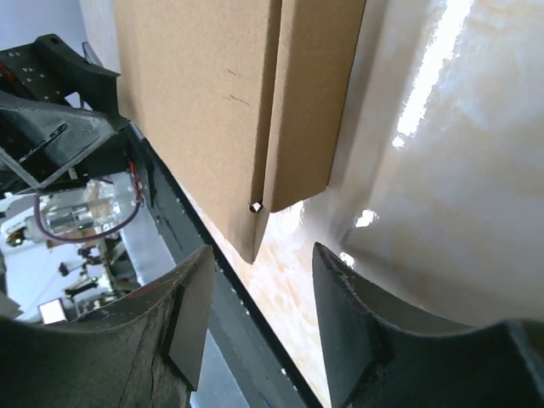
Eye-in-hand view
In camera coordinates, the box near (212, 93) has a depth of 0.132 meters.
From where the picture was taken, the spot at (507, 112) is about 0.080 meters away.
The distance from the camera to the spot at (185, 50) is 0.143 meters.
